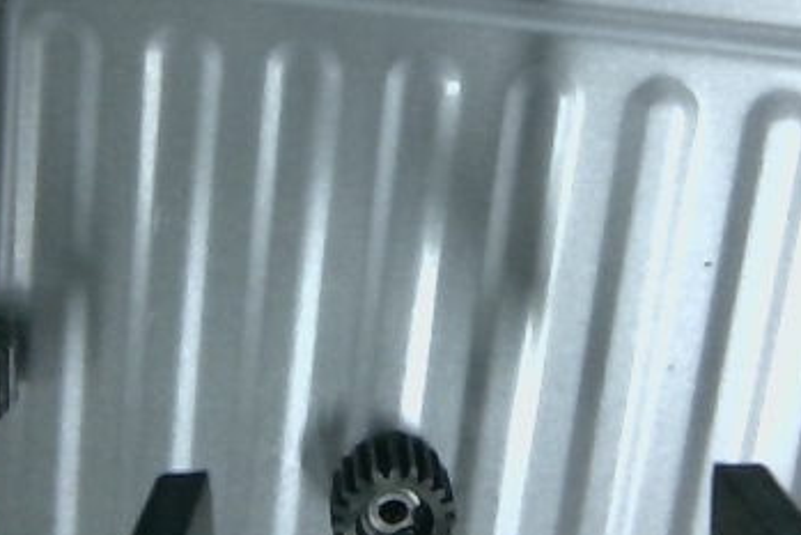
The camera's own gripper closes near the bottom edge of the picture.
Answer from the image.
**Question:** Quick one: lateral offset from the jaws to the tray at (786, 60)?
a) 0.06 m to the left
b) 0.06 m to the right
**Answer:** b)

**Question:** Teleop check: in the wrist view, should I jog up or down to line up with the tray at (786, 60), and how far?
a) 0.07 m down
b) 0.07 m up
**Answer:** b)

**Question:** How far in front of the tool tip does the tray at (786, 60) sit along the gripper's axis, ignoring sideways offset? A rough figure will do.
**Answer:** 0.03 m

